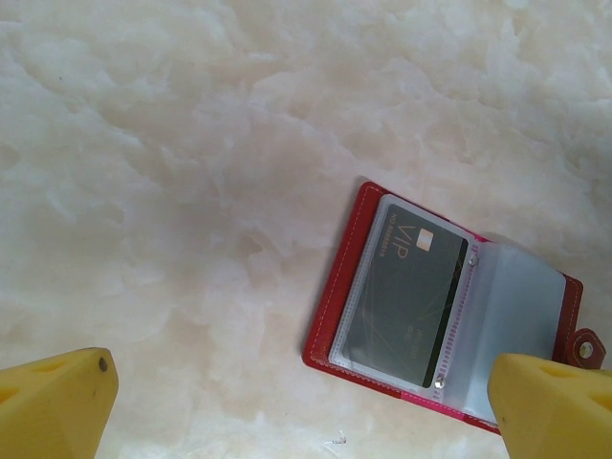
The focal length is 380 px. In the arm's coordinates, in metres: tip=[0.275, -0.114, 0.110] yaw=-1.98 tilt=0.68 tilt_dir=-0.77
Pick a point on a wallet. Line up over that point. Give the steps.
Wallet: pixel (426, 298)
Spot straight below the gripper: (247, 333)
Error right in the image ≈ 0.094 m
Error up in the image ≈ 0.018 m
Image right, in the arm's axes = (cos(yaw), sin(yaw)) = (cos(-1.98), sin(-1.98)) = (-0.398, -0.917)
Image up, in the arm's axes = (-sin(yaw), cos(yaw)) = (0.917, -0.398)
Move = error right · image right + error up · image up = 0.094 · (-0.398, -0.917) + 0.018 · (0.917, -0.398) = (-0.021, -0.093) m
New position = tip + move = (0.275, -0.114) + (-0.021, -0.093) = (0.254, -0.207) m
Length of the move = √((-0.021)² + (-0.093)²) = 0.095 m
Lined up before moving (within 0.02 m)? 0.095 ≥ 0.02, so no
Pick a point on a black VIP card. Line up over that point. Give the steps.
Black VIP card: pixel (406, 296)
Spot straight below the gripper: (247, 333)
Error right in the image ≈ 0.082 m
Error up in the image ≈ 0.019 m
Image right, in the arm's axes = (cos(yaw), sin(yaw)) = (cos(-1.98), sin(-1.98)) = (-0.398, -0.917)
Image up, in the arm's axes = (-sin(yaw), cos(yaw)) = (0.917, -0.398)
Move = error right · image right + error up · image up = 0.082 · (-0.398, -0.917) + 0.019 · (0.917, -0.398) = (-0.015, -0.083) m
New position = tip + move = (0.275, -0.114) + (-0.015, -0.083) = (0.260, -0.197) m
Length of the move = √((-0.015)² + (-0.083)²) = 0.084 m
Lined up before moving (within 0.02 m)? 0.084 ≥ 0.02, so no
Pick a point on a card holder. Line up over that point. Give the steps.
Card holder: pixel (519, 305)
Spot straight below the gripper: (247, 333)
Error right in the image ≈ 0.152 m
Error up in the image ≈ 0.014 m
Image right, in the arm's axes = (cos(yaw), sin(yaw)) = (cos(-1.98), sin(-1.98)) = (-0.398, -0.917)
Image up, in the arm's axes = (-sin(yaw), cos(yaw)) = (0.917, -0.398)
Move = error right · image right + error up · image up = 0.152 · (-0.398, -0.917) + 0.014 · (0.917, -0.398) = (-0.048, -0.145) m
New position = tip + move = (0.275, -0.114) + (-0.048, -0.145) = (0.227, -0.259) m
Length of the move = √((-0.048)² + (-0.145)²) = 0.153 m
Lined up before moving (within 0.02 m)? 0.153 ≥ 0.02, so no
